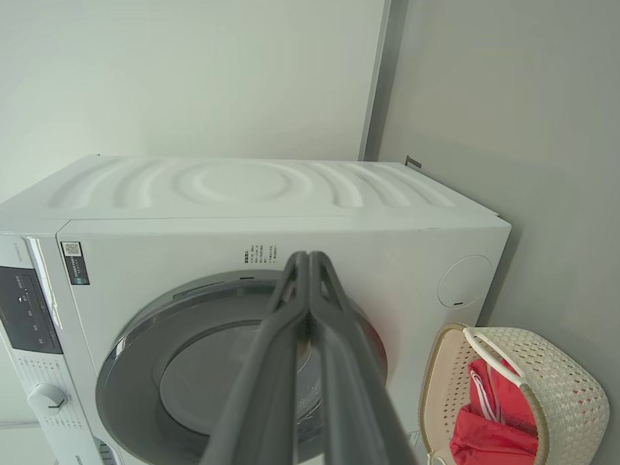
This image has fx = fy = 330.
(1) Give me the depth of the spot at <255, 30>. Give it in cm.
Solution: 72.9 cm or so.
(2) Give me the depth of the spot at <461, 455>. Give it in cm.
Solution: 48.1 cm or so.
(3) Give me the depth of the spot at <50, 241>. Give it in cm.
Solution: 31.3 cm or so.
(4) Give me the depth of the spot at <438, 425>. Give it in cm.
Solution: 56.3 cm or so.
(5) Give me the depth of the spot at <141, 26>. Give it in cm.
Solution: 67.6 cm or so.
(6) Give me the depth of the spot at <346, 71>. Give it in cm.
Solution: 80.9 cm or so.
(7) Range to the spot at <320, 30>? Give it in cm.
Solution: It's roughly 76.2 cm from the lens.
